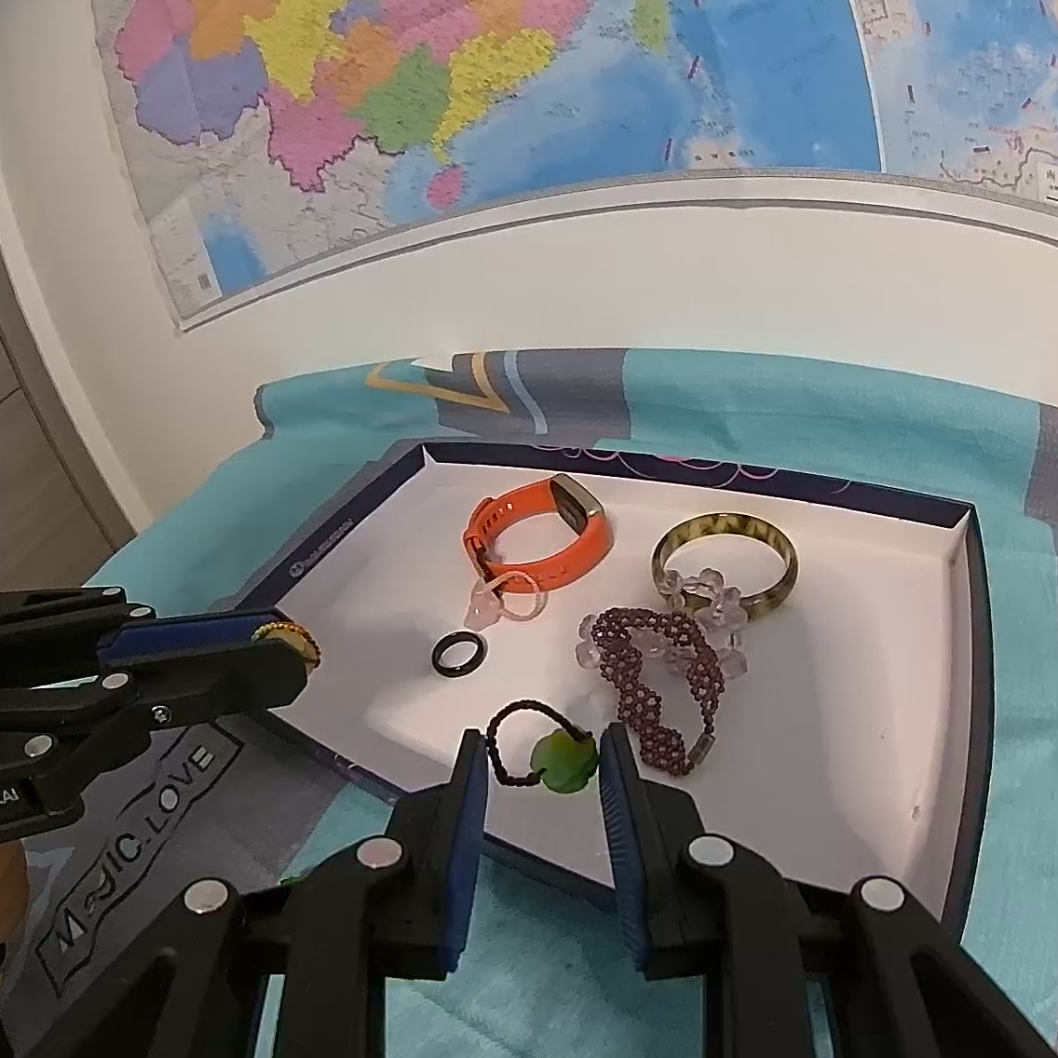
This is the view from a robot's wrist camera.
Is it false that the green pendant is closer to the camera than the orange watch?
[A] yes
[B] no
[B] no
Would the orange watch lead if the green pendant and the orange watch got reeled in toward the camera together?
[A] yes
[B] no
[B] no
